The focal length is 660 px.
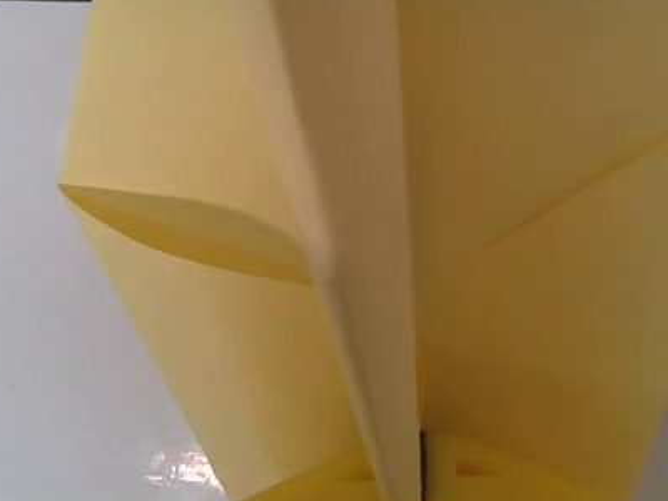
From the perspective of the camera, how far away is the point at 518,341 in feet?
0.290

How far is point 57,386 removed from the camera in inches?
4.18

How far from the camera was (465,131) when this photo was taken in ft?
0.278

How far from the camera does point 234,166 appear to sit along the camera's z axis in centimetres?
9.3

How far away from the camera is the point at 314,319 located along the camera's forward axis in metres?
0.094

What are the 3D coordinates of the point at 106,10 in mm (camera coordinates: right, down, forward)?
(-31, -33, 93)

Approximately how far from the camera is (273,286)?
94mm

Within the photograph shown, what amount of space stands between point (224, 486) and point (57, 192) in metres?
0.050

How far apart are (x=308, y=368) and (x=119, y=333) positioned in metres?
0.029

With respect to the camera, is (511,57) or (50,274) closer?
(511,57)

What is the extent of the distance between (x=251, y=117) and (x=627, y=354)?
0.199 ft

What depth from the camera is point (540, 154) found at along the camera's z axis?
0.083 metres

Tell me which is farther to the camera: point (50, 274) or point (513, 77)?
point (50, 274)

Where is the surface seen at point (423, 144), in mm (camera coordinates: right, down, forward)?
(12, -14, 86)

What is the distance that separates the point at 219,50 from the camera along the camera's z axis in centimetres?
9.1

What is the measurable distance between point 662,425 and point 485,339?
0.027 meters

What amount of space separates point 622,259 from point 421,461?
0.037 metres

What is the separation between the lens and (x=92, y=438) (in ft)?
0.349

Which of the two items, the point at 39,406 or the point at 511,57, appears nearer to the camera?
the point at 511,57

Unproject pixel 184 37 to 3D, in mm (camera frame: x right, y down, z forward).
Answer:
(-20, -29, 92)

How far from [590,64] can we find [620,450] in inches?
2.09
